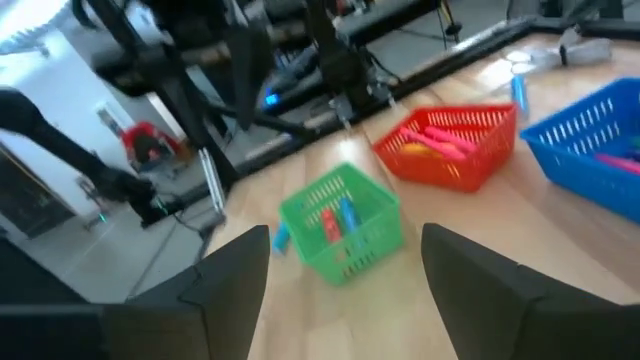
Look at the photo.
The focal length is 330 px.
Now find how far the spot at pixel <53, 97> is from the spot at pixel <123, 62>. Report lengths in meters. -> approximately 5.868 meters
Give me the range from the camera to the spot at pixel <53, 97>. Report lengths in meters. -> approximately 4.684 meters
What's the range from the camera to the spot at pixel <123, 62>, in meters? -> approximately 0.264 meters
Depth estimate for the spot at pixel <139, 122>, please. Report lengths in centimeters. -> approximately 552.3 centimeters
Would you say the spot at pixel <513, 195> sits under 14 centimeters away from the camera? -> nope
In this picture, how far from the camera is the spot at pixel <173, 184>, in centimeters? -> approximately 512.3 centimeters
